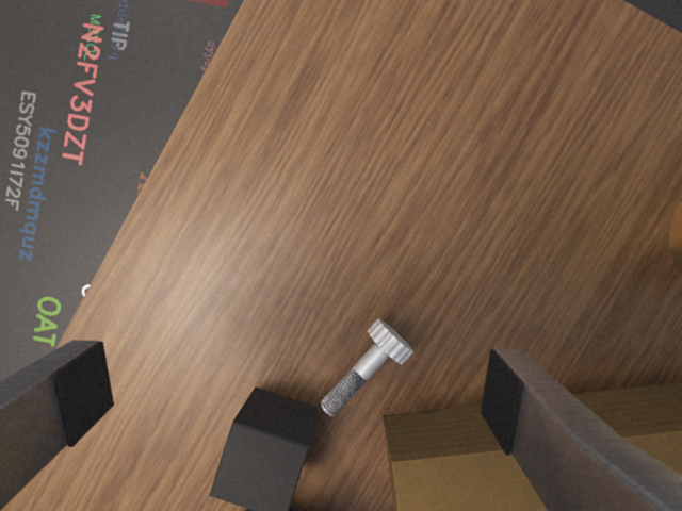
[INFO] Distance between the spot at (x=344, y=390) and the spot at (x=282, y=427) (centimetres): 2.7
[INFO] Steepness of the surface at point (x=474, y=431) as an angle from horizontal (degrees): 90
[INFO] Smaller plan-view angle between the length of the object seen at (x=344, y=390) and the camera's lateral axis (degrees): 48
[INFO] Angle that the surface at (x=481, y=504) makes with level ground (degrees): 0
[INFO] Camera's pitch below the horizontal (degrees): 88
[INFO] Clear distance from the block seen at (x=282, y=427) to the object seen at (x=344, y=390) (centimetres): 0.6
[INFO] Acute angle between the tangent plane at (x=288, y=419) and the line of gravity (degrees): 0
